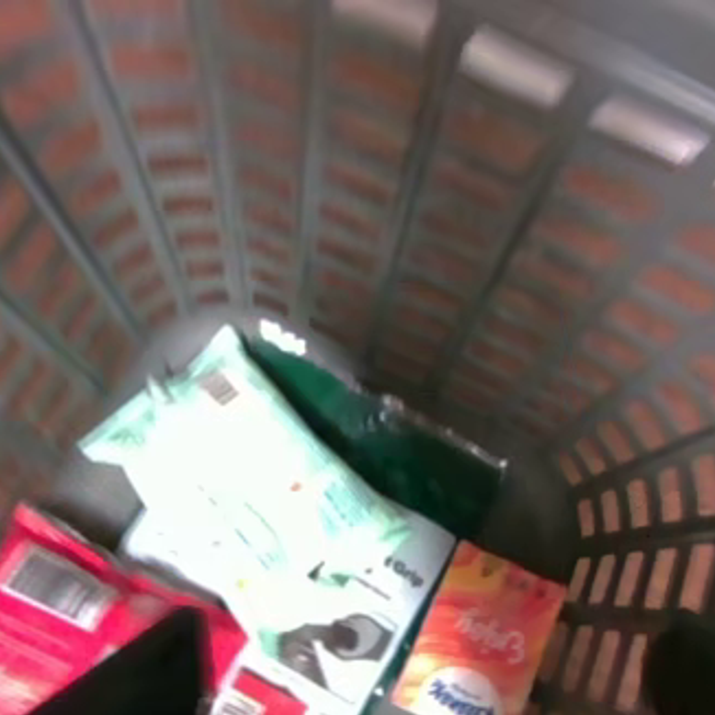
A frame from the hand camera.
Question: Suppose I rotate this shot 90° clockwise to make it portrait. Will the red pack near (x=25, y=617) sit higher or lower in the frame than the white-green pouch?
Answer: higher

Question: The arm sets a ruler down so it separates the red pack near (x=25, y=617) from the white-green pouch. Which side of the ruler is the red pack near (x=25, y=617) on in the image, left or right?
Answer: left

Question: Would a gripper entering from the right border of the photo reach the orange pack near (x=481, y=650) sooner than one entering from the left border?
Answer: yes

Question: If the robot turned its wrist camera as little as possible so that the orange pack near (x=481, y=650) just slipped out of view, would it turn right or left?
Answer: left

